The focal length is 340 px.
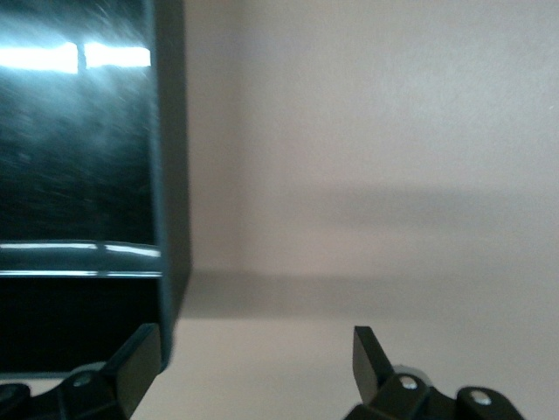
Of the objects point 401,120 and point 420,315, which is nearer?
point 401,120

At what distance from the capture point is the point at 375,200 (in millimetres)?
262

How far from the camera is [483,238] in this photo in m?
0.274

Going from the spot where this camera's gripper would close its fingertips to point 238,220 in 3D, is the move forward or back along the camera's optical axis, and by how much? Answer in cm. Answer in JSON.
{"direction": "forward", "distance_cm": 9.6}

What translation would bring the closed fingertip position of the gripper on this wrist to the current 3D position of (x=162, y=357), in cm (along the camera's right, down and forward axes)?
(-6.2, 3.0, 4.2)

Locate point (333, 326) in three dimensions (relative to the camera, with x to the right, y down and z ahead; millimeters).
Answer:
(43, 97, 284)

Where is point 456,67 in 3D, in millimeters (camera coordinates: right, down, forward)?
(127, -104, 243)

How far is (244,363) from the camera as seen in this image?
0.288m

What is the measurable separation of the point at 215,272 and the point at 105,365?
0.152 meters

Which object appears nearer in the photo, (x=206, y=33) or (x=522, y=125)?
(x=206, y=33)

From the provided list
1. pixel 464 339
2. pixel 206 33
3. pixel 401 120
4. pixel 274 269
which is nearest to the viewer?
pixel 206 33

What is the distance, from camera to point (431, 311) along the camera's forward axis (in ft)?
0.939

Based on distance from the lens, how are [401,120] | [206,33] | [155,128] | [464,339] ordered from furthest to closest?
[464,339], [401,120], [206,33], [155,128]

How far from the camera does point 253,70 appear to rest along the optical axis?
23.6 cm

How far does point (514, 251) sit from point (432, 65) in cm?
16.6

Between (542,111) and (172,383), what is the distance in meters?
0.369

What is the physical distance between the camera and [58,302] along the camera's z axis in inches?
9.41

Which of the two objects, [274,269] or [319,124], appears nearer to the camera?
[319,124]

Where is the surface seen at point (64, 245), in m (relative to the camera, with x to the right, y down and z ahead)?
(-0.164, 0.026, 0.253)

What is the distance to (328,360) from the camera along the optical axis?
29.1 cm

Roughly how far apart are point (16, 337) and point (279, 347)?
18.6 cm

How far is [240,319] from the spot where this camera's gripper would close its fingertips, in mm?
120

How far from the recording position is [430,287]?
11.07 inches

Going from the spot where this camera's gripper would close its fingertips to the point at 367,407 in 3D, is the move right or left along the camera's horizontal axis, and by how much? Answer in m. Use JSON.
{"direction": "right", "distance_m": 0.033}

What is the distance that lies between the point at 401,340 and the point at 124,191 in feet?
0.843

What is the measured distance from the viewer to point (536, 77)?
247 millimetres

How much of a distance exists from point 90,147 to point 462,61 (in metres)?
0.275
